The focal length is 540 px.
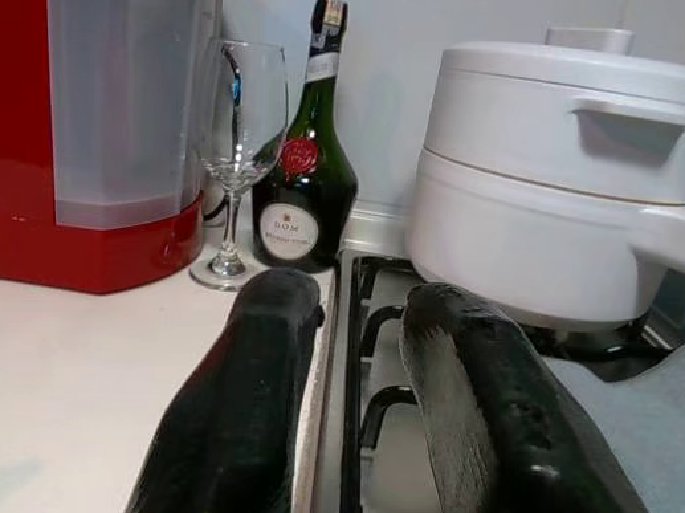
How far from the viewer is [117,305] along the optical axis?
0.386 m

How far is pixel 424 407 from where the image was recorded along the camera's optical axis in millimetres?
94

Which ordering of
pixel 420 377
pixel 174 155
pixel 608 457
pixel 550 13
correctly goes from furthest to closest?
pixel 550 13
pixel 174 155
pixel 420 377
pixel 608 457

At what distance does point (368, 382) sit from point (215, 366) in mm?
268

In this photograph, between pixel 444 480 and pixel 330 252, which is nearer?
pixel 444 480

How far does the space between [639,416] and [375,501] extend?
0.419 ft

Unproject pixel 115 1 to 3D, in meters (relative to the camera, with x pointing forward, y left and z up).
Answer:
(0.339, 0.148, 0.166)

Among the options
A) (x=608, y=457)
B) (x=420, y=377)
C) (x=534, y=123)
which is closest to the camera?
(x=608, y=457)

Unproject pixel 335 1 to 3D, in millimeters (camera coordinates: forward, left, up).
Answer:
(444, 6, 213)

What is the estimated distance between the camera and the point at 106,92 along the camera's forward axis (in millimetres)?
356

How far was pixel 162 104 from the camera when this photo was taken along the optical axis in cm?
38.9

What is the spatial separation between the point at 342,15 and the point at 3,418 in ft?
1.248

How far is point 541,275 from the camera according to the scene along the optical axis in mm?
342

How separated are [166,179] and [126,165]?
0.037 m

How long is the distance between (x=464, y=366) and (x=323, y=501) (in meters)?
0.184

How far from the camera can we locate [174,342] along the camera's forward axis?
0.352 m

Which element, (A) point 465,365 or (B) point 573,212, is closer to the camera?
(A) point 465,365

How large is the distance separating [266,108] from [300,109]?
0.152 feet

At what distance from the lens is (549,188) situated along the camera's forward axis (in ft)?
1.084

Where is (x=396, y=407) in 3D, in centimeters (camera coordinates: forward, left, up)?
(29.0, -2.9, -8.1)

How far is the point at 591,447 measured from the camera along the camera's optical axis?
6.2 centimetres

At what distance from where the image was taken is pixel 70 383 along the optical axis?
29.2 centimetres
